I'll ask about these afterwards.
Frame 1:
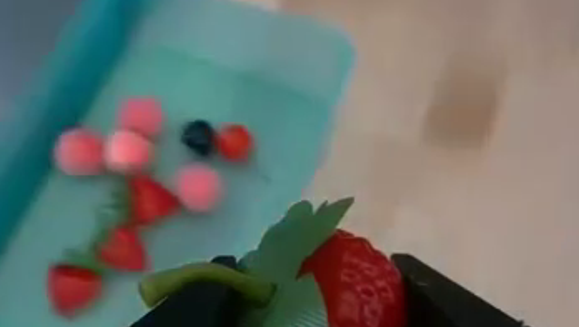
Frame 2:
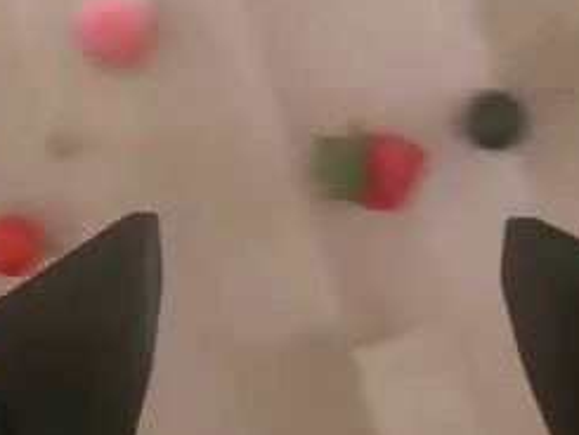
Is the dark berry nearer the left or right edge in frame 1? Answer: left
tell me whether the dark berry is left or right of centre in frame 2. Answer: right
